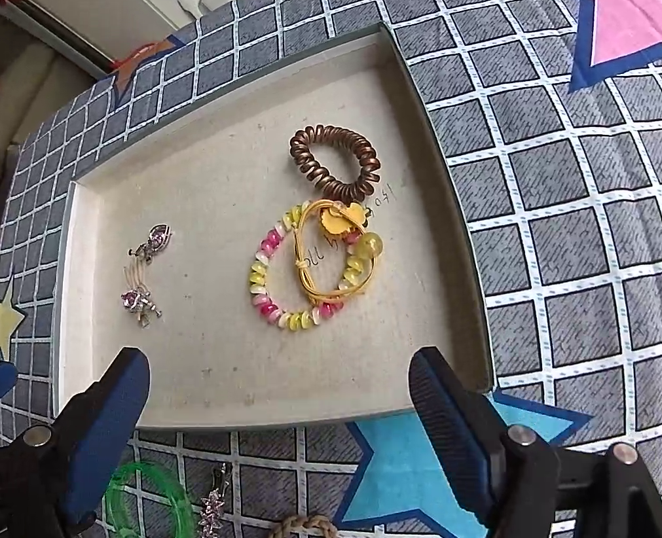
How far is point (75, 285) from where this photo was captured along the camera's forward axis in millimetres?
283

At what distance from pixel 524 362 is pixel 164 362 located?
215 millimetres

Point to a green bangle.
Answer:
(148,516)

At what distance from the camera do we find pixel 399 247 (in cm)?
20.7

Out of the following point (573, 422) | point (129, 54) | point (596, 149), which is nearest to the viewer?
point (573, 422)

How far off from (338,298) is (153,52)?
0.337 metres

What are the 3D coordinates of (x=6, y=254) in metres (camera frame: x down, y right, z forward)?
(-0.014, -0.406, 0.389)

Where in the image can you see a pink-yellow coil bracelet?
(282,286)

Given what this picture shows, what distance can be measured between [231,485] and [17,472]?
17.8 centimetres

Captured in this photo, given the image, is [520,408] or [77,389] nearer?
[520,408]

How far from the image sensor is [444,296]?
7.58 inches

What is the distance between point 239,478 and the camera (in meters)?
0.210

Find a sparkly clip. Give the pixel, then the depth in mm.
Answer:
(215, 509), 203 mm

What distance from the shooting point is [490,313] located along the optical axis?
0.186m

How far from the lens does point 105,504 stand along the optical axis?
0.238 meters

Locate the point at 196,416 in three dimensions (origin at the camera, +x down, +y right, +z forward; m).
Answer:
(0.093, -0.081, 0.229)

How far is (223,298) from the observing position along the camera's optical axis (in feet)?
0.785

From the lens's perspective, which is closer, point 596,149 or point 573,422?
point 573,422

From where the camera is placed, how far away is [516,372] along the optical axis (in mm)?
173

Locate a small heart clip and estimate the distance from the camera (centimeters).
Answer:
[152,242], 26.6 centimeters

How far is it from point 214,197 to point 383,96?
131mm

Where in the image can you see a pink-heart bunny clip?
(139, 303)

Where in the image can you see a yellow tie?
(341,254)
